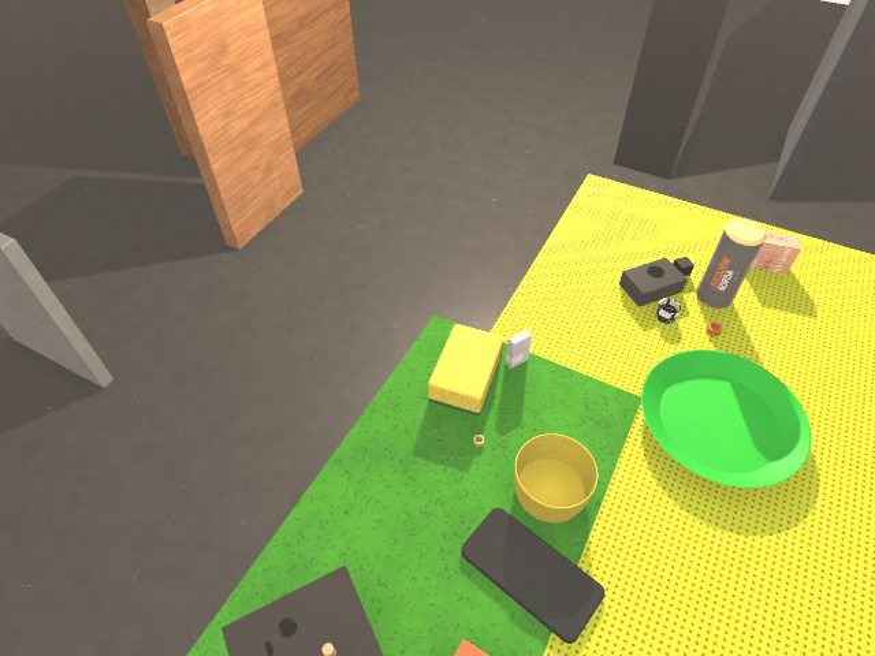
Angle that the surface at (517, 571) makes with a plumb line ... 90°
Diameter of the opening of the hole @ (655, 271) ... 1 inch
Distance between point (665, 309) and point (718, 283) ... 3 inches
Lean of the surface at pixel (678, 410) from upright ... 90°
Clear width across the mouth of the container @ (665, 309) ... 1 inch
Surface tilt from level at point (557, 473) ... 0°
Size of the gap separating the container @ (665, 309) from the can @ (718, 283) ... 2 inches
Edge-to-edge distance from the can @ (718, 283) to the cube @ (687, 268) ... 1 inch
